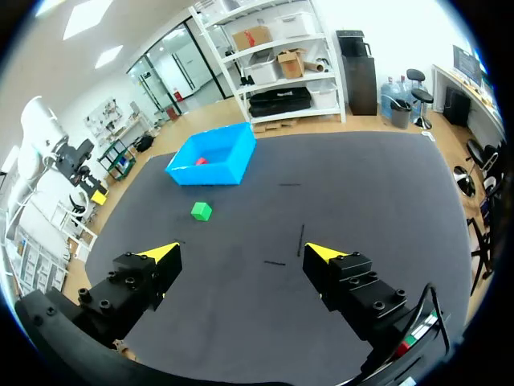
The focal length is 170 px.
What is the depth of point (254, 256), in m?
0.276
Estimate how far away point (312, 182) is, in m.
0.328
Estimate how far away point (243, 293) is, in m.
0.235
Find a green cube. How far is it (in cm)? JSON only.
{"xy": [201, 211], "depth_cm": 35.3}
